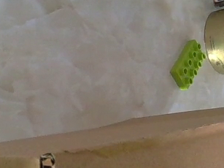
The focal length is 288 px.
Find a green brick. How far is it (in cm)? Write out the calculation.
Pixel: (187, 64)
Opposite edges: (177, 58), (198, 70)
Apparent size = √((198 − 177)² + (70 − 58)²) = 24 px
Real size ≈ 3.2 cm
Distance from the camera = focal length × real size ÷ apparent size = 288 × 3.2 ÷ 24 = 38.4 cm
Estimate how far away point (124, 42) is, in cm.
30.4
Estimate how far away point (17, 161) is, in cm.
7.9
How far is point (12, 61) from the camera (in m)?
0.225
